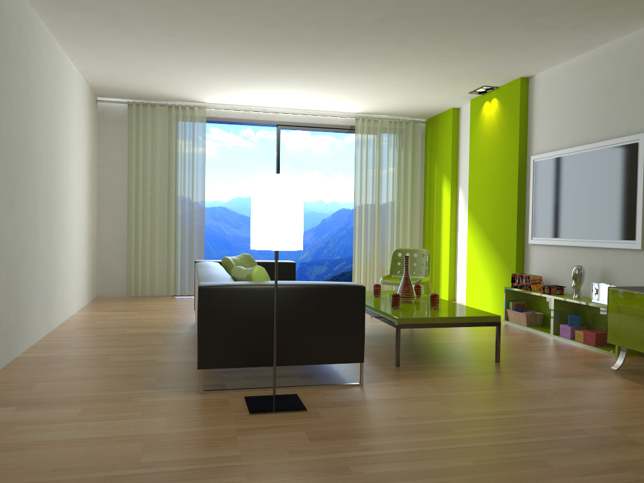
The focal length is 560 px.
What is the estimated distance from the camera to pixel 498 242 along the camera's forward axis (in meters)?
6.41

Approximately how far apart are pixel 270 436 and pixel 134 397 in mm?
977

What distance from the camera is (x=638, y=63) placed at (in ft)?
15.0

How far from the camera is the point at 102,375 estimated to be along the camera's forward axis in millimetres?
3580

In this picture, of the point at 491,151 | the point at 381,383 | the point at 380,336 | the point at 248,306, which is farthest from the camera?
the point at 491,151

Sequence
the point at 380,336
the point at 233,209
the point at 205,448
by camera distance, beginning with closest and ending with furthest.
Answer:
1. the point at 205,448
2. the point at 380,336
3. the point at 233,209

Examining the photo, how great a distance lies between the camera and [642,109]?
452 cm

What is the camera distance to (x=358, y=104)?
7.45m

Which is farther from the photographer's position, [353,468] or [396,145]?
[396,145]

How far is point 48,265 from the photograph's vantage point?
16.1 feet

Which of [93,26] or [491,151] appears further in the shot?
[491,151]

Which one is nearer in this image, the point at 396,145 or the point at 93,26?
the point at 93,26

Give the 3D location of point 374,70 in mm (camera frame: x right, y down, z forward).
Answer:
(550, -1797, 5846)

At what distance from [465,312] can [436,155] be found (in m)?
4.25

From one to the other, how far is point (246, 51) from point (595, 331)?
13.2 feet

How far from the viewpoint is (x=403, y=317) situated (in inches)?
155

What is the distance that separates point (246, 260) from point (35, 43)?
253 centimetres

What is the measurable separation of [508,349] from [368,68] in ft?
10.3

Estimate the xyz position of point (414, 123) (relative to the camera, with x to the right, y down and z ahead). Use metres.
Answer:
(1.38, -1.75, 8.27)

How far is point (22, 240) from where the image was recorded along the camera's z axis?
162 inches

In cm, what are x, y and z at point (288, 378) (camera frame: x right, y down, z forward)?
(-22, 88, 358)

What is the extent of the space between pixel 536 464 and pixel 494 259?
14.4 ft

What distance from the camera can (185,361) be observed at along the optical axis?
13.1 ft
